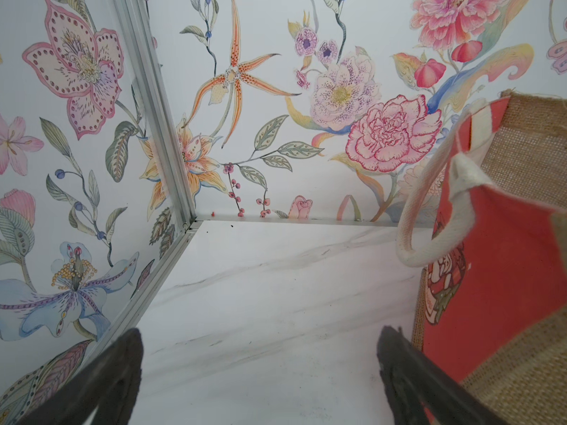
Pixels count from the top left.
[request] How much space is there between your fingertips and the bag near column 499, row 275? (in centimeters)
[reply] About 14.9 centimeters
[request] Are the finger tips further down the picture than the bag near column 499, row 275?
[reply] Yes
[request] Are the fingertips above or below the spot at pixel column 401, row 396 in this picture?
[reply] Above
